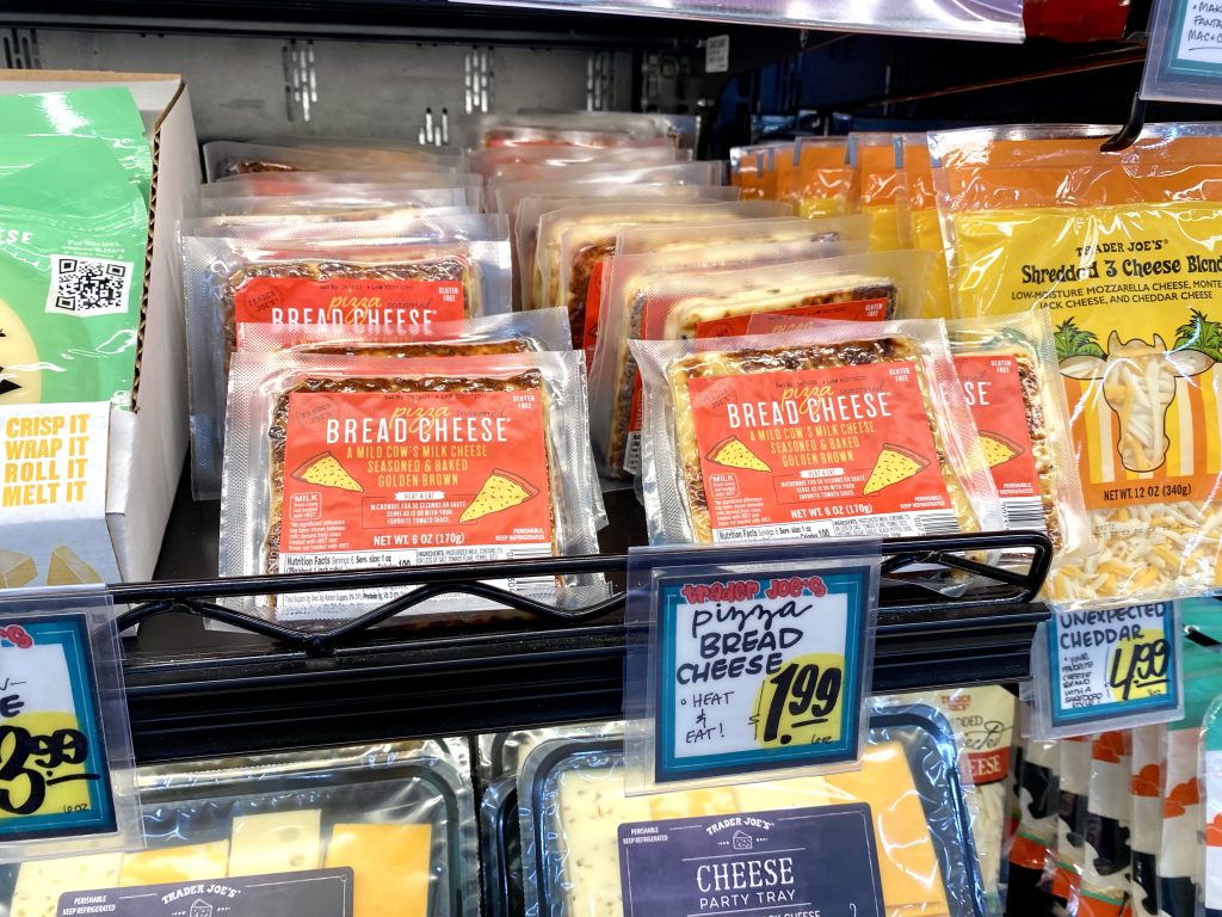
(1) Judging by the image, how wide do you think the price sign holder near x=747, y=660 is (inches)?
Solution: ~4.0 inches
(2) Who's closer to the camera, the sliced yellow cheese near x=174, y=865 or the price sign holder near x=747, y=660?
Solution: the price sign holder
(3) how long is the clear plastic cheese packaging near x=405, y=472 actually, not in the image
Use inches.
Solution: ~5.7 inches
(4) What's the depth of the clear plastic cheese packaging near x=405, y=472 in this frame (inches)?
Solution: ~19.4 inches
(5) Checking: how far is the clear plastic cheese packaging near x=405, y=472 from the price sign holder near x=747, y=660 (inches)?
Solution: ~5.9 inches
